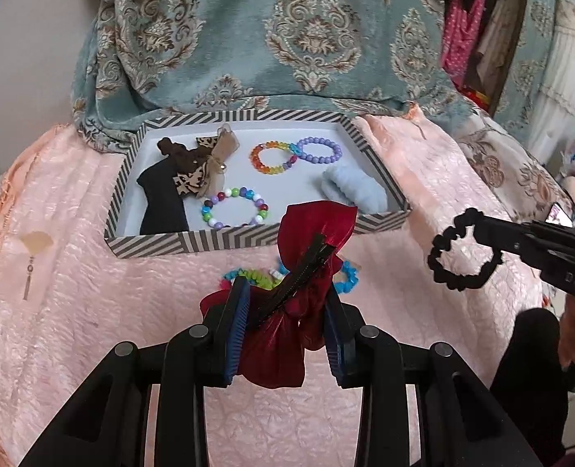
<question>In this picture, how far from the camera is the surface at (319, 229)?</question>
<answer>132 millimeters</answer>
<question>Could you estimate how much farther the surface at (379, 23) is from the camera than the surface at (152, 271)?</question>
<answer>138 millimeters</answer>
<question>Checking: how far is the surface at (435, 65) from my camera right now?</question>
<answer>517 millimeters</answer>
